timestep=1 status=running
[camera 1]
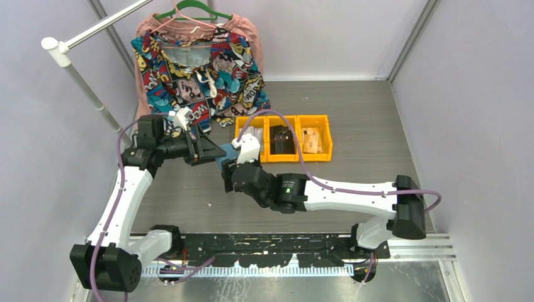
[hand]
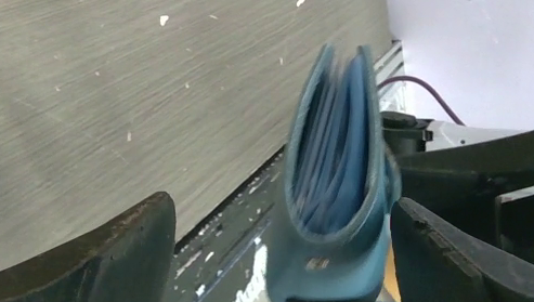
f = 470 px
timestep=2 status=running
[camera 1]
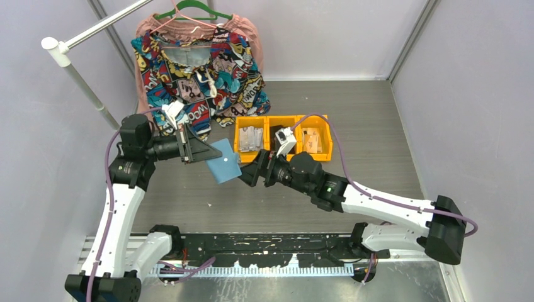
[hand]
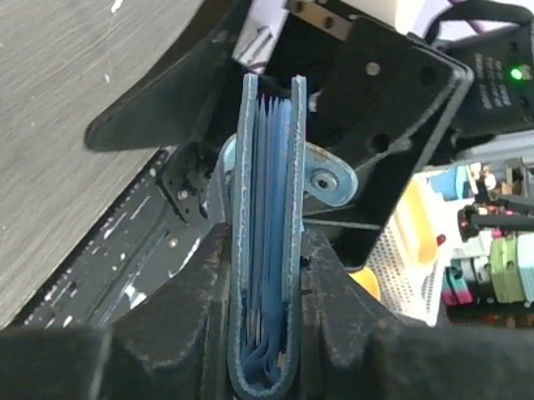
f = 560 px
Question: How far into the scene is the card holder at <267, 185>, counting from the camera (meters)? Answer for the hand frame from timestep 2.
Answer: About 0.120 meters from the camera.

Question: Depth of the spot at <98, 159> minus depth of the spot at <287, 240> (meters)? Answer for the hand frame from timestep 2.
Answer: The spot at <98, 159> is 0.424 meters farther back.

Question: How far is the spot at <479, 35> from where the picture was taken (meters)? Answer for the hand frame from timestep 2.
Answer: Its depth is about 0.290 meters.

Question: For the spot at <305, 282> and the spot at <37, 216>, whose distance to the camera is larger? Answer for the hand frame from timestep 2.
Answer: The spot at <37, 216> is farther.

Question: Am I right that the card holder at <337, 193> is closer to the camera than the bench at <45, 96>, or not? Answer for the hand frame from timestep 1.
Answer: yes

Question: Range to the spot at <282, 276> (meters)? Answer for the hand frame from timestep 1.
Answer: The spot at <282, 276> sits about 0.165 meters away.

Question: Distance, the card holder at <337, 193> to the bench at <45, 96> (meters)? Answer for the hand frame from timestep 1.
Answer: Just about 0.264 meters.

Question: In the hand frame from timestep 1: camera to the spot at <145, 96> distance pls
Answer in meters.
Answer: That's 0.398 meters.

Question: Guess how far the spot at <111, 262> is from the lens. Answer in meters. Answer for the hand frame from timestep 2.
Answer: Depth: 0.536 meters.

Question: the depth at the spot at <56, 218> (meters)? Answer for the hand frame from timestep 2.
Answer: Roughly 0.486 meters.

